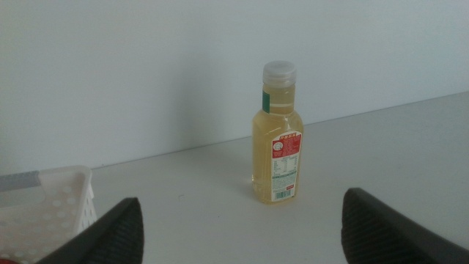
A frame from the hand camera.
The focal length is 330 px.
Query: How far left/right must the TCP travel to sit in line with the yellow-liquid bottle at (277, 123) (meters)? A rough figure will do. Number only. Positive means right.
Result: 0.05
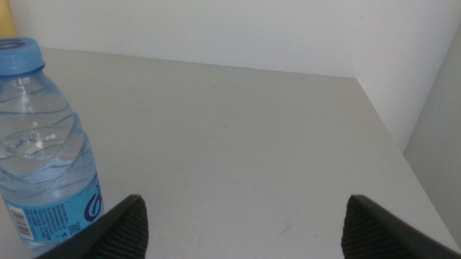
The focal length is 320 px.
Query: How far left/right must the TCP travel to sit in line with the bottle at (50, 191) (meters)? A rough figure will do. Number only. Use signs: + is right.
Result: -0.12
